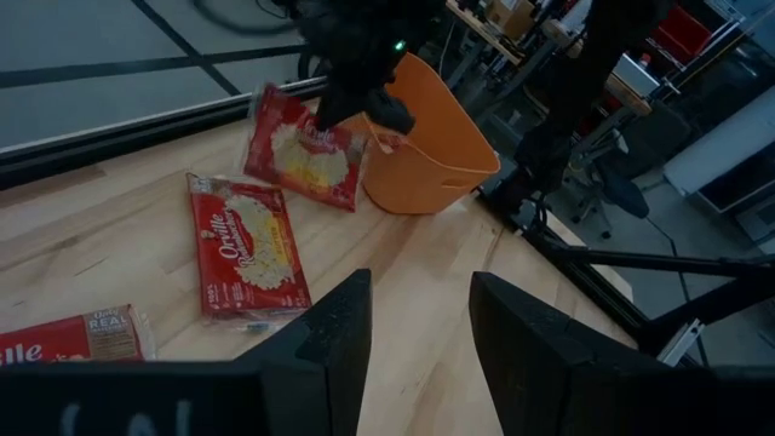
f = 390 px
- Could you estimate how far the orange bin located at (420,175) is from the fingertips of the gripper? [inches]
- 15.8 inches
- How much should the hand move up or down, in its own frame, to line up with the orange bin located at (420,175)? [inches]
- 2.4 inches down
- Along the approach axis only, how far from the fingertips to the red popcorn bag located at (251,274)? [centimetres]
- 22.3 centimetres
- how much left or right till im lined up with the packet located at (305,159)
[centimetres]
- 10.7 centimetres left
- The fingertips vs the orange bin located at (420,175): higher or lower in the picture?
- Lower
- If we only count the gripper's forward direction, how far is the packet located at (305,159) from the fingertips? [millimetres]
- 344 millimetres
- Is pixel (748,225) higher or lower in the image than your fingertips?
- Higher
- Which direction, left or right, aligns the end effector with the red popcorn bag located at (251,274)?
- Left
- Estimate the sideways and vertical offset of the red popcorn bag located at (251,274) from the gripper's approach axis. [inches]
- 5.4 inches left and 4.4 inches down
